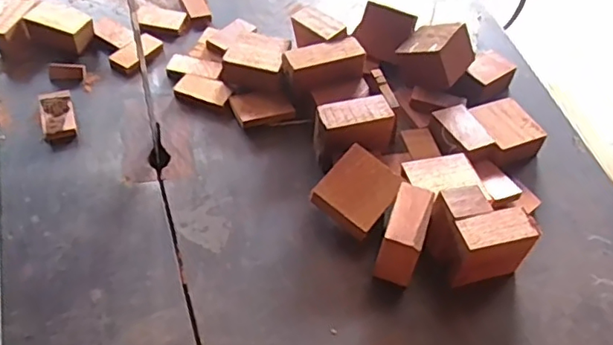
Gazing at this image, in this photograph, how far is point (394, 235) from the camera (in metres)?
0.408

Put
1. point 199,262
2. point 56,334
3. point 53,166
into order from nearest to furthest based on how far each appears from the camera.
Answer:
point 56,334 → point 199,262 → point 53,166

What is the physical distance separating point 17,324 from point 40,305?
1.9 cm

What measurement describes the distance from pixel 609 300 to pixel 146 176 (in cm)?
39.9

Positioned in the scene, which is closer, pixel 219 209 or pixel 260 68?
pixel 219 209

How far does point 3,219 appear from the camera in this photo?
1.495 ft

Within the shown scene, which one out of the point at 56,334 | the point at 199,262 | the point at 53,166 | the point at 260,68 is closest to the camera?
the point at 56,334

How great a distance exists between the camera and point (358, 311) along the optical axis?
430 mm

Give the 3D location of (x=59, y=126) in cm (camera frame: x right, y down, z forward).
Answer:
(-22.7, -4.3, 51.8)

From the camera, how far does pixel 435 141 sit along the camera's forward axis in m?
0.541

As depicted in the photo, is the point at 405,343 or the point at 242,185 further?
the point at 242,185

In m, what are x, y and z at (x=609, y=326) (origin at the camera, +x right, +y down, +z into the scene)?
(0.234, 0.119, 0.436)

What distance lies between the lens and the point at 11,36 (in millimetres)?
573

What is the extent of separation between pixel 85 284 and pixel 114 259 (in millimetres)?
28

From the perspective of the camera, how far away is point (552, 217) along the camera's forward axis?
50.8cm

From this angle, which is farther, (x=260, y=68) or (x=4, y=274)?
(x=260, y=68)

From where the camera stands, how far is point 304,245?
1.514 ft

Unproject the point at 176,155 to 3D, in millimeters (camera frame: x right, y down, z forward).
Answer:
(-119, -16, 519)

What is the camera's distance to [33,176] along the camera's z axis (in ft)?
1.608

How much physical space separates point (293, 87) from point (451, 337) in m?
0.267

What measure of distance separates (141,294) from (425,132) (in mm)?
300

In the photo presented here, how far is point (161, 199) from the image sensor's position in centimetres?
48.3

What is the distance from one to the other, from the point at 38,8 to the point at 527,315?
55.7cm
